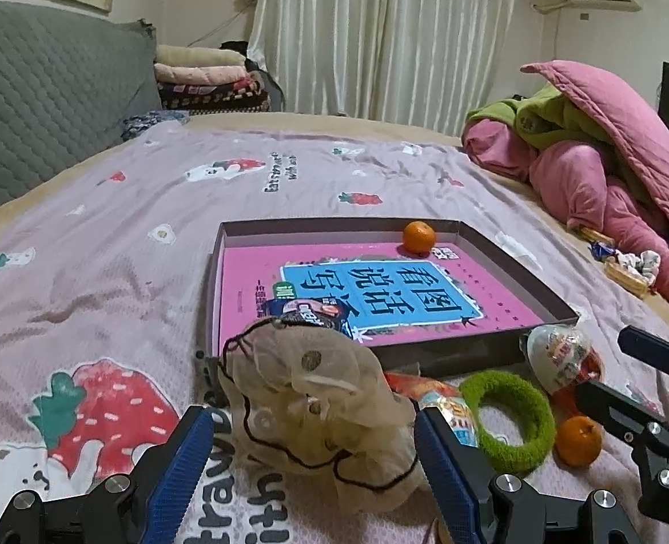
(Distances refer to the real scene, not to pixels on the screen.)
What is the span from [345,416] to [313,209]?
408 millimetres

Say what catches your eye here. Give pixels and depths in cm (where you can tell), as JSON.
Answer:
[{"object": "bed", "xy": [94, 247], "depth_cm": 34.1}, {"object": "beige mesh pouch", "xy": [323, 402]}]

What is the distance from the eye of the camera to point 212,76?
5.299 feet

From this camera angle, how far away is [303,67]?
2452 mm

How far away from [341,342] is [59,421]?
0.189m

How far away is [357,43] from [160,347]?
285.2 cm

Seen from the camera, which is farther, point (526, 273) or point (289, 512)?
point (526, 273)

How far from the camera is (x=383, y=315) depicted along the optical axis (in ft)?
0.940

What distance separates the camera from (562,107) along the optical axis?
2.464 feet

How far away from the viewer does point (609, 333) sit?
30.5 cm

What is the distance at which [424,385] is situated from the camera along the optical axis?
0.172 meters

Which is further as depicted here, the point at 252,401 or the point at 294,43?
the point at 294,43

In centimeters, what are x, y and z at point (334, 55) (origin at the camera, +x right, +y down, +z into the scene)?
(2.3, -170.3, 239.7)

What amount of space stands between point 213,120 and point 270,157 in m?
0.835

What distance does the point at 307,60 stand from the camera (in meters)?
2.427

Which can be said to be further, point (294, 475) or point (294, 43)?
point (294, 43)

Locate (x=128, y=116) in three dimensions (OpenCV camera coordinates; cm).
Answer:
(-81.7, -66.4, 116.5)

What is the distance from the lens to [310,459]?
14.5 cm
